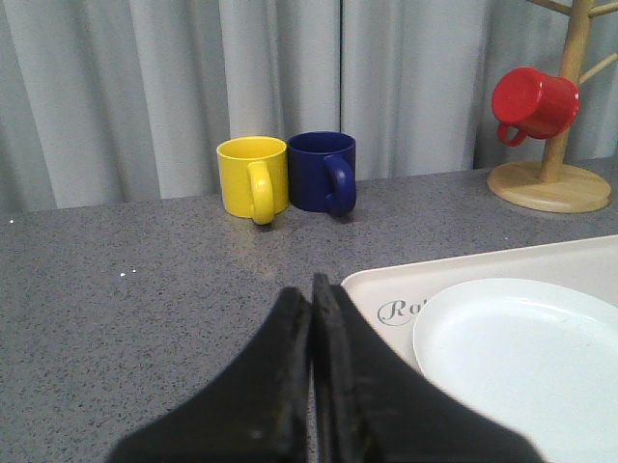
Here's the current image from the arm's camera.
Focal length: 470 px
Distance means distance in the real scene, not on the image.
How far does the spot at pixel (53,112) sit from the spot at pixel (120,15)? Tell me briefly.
Approximately 14.5cm.
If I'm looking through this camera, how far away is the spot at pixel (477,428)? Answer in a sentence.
That's 6.1cm.
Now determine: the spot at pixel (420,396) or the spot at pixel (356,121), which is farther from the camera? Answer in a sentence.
I'd go with the spot at pixel (356,121).
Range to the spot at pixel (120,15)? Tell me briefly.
58.8cm from the camera.
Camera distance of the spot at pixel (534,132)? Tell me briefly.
About 55.6cm from the camera.
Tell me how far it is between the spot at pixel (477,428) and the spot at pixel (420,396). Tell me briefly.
Roughly 1.0cm.
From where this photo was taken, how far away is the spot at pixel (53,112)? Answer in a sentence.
It's about 59.0cm away.
